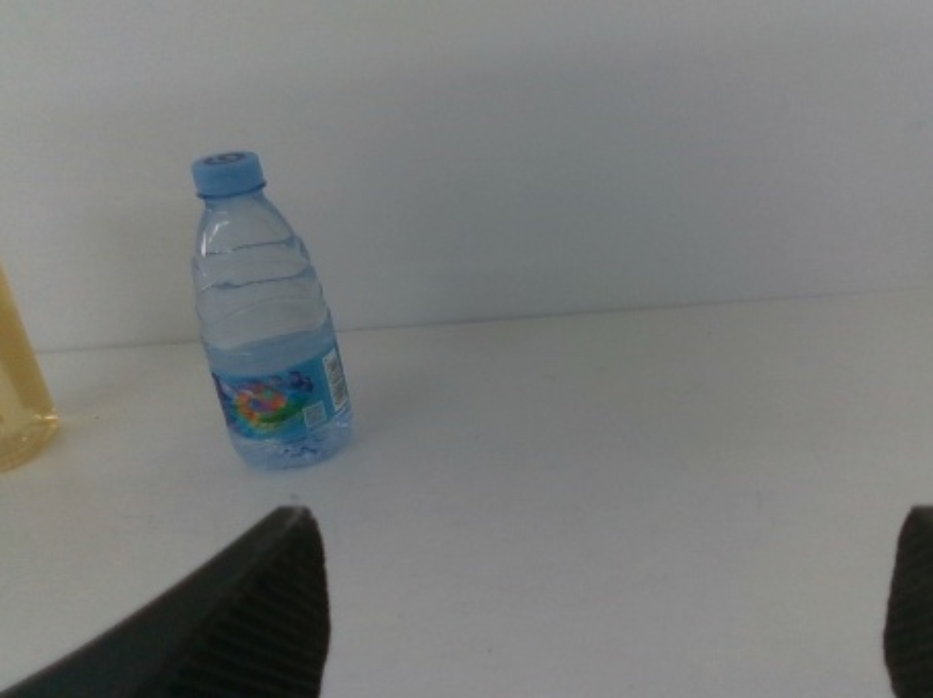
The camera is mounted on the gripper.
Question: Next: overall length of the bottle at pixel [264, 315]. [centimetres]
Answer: 16.9 centimetres

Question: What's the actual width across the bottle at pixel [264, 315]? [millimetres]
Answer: 62 millimetres

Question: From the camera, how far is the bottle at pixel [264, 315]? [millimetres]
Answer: 476 millimetres

